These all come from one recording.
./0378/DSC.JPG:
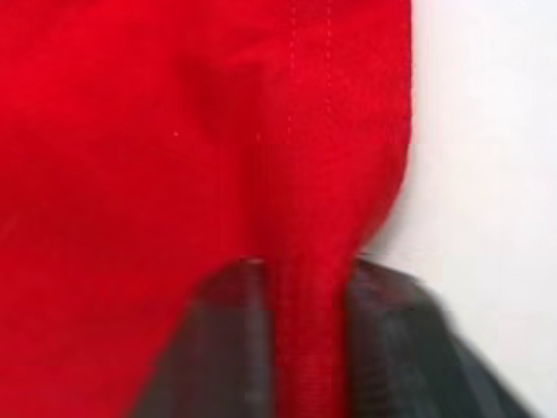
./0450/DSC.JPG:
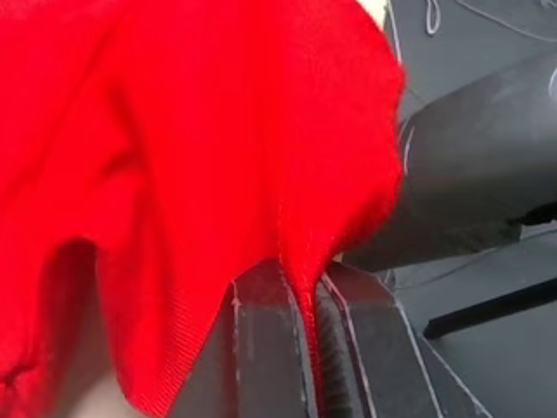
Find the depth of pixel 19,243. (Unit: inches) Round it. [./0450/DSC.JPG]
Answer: 5 inches.
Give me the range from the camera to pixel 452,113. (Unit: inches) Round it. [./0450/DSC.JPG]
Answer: It's about 15 inches away.
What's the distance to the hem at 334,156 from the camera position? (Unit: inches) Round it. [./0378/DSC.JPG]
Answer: The camera is 4 inches from the hem at 334,156.
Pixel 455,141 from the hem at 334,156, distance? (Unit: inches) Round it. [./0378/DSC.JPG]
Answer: Roughly 1 inch in a straight line.
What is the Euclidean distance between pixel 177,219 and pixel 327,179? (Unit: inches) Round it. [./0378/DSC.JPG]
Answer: Somewhere around 1 inch.
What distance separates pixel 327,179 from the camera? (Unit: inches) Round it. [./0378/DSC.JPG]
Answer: I'd say 4 inches.
